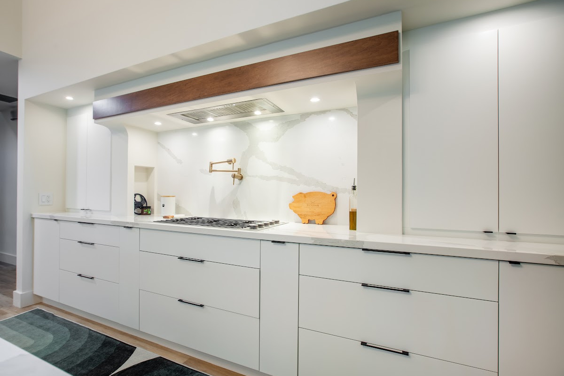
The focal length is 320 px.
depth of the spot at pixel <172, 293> 216 centimetres
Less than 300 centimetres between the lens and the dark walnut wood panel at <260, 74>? Yes
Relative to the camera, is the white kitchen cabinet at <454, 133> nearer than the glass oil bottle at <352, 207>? Yes
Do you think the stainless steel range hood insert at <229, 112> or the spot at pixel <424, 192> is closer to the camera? The spot at pixel <424, 192>
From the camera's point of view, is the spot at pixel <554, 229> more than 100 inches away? No
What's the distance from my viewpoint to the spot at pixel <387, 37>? 170 centimetres
